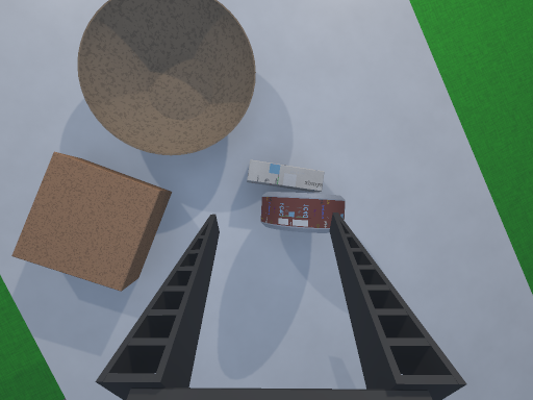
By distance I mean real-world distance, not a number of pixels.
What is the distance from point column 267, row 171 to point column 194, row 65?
Approximately 15.2 cm.
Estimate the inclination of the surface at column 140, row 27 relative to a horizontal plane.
Approximately 36 deg.
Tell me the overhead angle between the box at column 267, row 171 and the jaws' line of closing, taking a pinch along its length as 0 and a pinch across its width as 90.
Approximately 9 deg.
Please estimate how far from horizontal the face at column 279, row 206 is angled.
Approximately 43 deg.
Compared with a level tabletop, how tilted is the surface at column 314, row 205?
Approximately 1 deg.
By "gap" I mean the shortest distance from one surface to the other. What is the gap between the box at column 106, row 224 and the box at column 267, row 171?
Approximately 8.7 cm.
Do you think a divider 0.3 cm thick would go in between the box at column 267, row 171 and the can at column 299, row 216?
Yes.
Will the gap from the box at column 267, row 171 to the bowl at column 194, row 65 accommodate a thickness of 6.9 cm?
No.
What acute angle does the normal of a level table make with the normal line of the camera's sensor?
Approximately 5 deg.
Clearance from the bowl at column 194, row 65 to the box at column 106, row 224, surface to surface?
Approximately 3.1 cm.
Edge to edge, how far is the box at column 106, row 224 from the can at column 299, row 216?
Approximately 10.2 cm.
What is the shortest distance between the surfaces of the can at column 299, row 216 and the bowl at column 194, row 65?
Approximately 6.9 cm.
